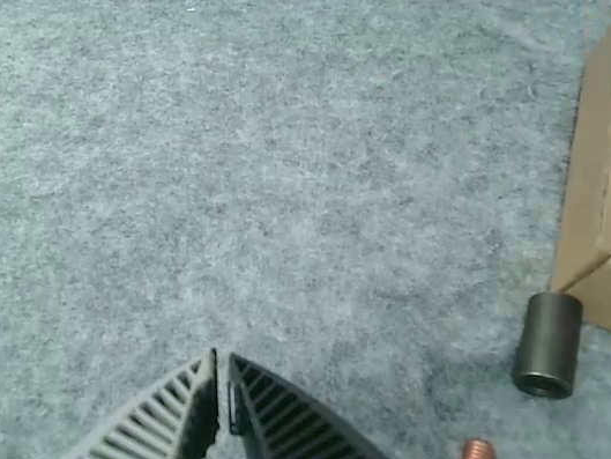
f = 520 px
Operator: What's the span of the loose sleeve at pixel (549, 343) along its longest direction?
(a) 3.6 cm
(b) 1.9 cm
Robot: (a)
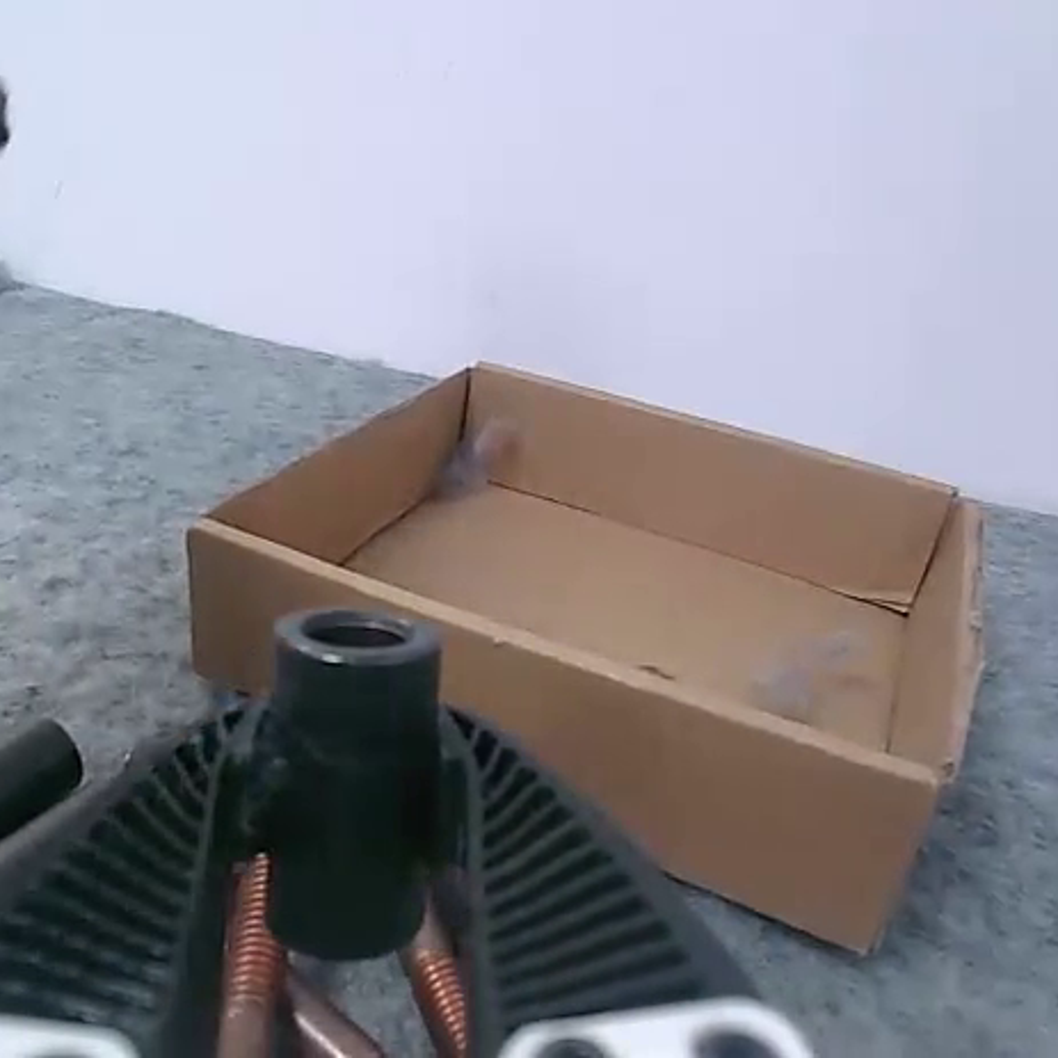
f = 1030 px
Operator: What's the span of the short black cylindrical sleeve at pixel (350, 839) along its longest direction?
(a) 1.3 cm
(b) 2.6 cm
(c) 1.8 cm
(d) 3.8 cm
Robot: (d)
